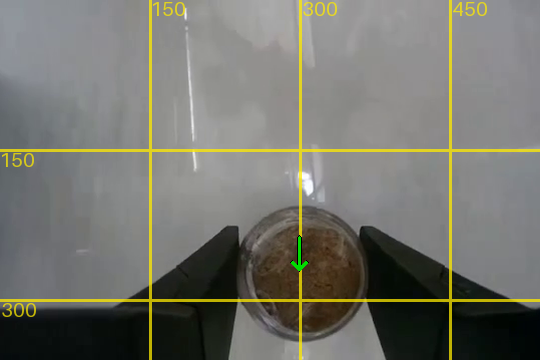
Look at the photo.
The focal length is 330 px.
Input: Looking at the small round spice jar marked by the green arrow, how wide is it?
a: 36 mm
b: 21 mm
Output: a
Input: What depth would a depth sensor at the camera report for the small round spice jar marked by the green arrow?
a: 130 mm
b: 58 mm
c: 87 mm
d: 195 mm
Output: c
